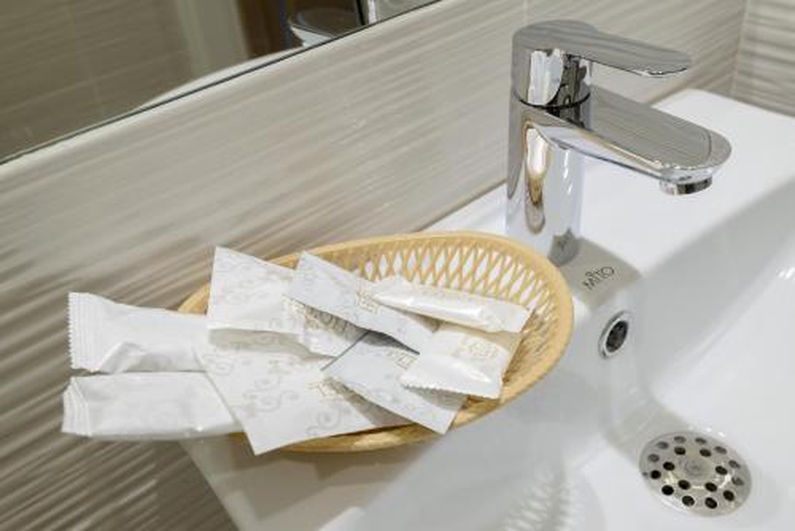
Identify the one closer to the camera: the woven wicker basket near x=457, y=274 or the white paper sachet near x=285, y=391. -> The white paper sachet
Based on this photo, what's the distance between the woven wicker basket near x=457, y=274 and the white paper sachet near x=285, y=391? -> About 14.7 centimeters
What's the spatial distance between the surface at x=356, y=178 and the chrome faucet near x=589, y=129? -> About 15.2 centimeters
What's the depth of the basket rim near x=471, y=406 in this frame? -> About 59.7 centimeters
